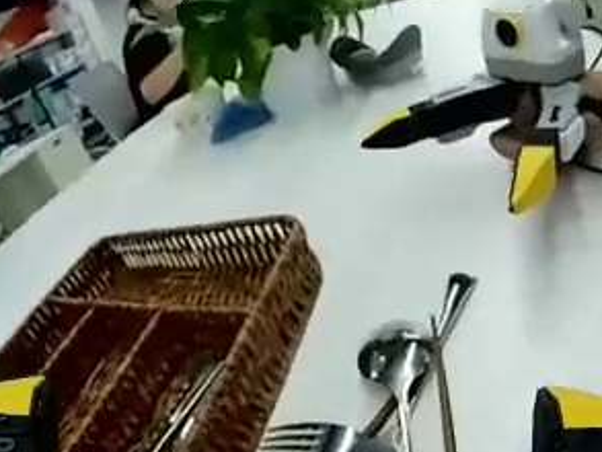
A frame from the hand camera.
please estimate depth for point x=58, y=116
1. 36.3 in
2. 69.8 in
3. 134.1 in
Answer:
3.
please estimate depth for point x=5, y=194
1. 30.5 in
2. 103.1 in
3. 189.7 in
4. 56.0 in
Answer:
2.
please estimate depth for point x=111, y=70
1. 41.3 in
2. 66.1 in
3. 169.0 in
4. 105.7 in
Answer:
2.
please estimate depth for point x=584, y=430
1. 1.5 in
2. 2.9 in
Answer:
2.
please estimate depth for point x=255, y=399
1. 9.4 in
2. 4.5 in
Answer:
1.
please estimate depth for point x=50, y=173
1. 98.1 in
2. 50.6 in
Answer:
1.
